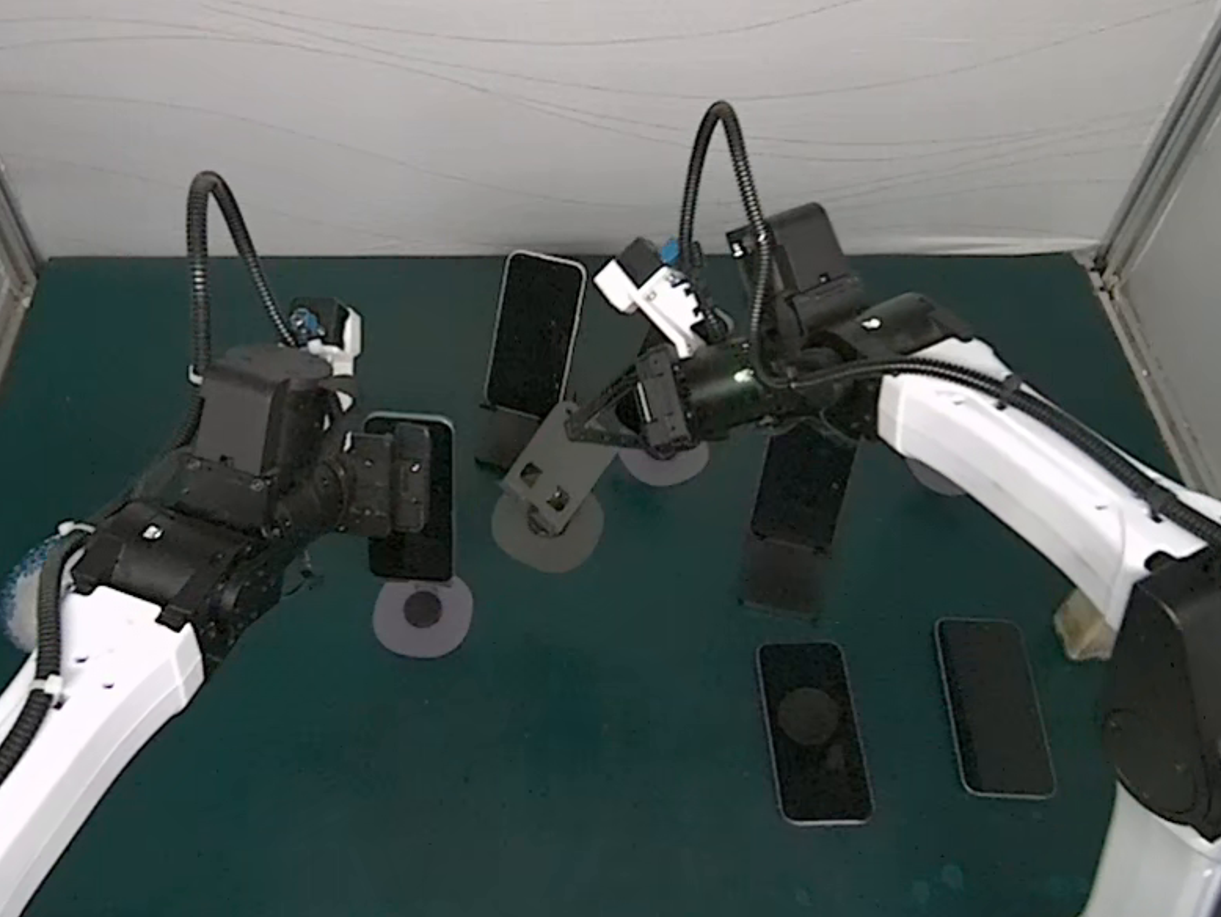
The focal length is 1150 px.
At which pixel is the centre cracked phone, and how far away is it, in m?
(816, 751), 0.901 m
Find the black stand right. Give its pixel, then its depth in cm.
(768, 581), 101.1 cm
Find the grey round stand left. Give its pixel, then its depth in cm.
(419, 616), 97.6 cm
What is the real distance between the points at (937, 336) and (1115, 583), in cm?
17.4
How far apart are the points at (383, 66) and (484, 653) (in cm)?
55.6
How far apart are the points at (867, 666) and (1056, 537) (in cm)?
41.1
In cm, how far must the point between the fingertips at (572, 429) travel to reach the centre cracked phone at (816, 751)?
33.0
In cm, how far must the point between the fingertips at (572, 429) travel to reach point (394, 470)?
15.5
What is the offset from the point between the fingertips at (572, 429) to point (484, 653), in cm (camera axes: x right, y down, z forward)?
-6.8, 19.3, 12.3
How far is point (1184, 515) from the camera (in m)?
0.52
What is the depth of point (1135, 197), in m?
1.21
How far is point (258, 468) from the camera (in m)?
0.59
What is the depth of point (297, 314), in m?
0.68
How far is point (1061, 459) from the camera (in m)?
0.57
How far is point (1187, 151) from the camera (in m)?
1.14
